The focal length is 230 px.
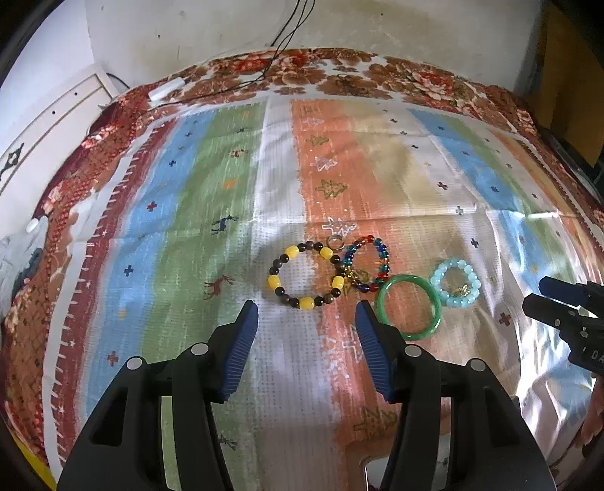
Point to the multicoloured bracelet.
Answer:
(365,269)

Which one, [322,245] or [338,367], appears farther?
[322,245]

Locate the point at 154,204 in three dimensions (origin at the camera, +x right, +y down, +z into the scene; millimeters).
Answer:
(-236, -70, 301)

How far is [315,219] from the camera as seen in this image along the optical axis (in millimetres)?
285

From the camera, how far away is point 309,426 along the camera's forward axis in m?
0.155

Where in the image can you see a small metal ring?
(335, 243)

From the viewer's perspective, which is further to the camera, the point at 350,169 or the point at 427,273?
the point at 350,169

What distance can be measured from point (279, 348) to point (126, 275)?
0.714 feet

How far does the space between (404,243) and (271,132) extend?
318 millimetres

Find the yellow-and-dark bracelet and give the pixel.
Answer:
(307, 275)

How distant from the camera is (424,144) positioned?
39.7 cm

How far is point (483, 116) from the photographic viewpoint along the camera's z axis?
23.31 inches

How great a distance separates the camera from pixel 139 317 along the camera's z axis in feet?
0.665

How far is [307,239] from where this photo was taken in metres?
0.267

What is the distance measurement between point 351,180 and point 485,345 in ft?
0.937

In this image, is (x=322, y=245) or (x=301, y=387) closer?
(x=301, y=387)

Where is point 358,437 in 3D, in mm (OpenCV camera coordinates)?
(46, 165, 151)

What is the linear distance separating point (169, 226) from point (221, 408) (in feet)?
0.773

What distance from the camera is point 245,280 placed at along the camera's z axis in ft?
0.771

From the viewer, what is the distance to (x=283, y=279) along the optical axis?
238 millimetres
